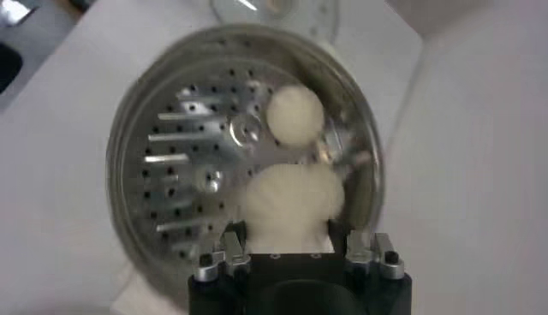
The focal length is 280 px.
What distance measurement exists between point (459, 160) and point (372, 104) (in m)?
0.213

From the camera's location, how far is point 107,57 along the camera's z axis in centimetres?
42.2

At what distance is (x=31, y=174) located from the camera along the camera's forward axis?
374mm

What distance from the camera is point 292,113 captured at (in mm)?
337

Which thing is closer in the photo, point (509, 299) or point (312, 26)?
point (509, 299)

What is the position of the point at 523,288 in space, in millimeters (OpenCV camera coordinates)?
(299, 152, 338)

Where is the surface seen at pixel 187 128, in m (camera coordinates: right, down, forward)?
(-0.100, -0.038, 0.320)

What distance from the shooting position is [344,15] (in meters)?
0.612

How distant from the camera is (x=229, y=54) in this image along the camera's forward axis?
13.28 inches

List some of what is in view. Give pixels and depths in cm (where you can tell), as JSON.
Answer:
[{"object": "loose baozi", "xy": [295, 115], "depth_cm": 33.7}, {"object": "tray", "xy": [184, 162], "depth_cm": 31.6}, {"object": "held baozi", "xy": [291, 199]}]

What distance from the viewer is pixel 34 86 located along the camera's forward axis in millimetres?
383

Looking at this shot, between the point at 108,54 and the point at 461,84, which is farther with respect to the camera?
the point at 461,84

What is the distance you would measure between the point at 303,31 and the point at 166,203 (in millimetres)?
440

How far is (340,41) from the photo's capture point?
1.973ft

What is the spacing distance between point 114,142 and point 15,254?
0.917 feet

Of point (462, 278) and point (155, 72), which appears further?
point (462, 278)

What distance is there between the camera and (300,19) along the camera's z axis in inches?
22.28

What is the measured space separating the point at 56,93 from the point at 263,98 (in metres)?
0.295
